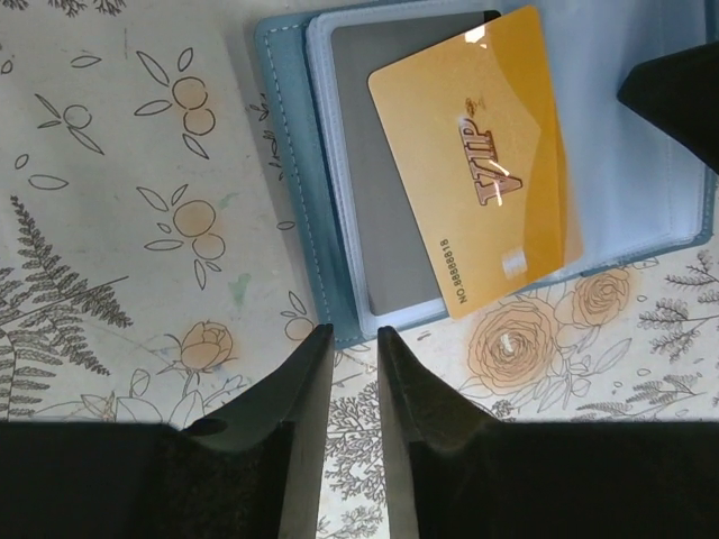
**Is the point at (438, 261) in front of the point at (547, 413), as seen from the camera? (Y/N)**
Y

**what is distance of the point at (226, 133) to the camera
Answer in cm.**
It's roughly 14.5 centimetres from the lens.

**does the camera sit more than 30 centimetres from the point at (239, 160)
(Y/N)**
N

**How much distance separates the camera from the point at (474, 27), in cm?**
Somewhere near 13.8 centimetres.

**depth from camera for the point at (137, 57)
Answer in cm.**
The point at (137, 57) sits about 13.4 centimetres away.

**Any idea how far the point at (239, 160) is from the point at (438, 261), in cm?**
7.0 centimetres

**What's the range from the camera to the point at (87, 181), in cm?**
14.0 centimetres, roughly.

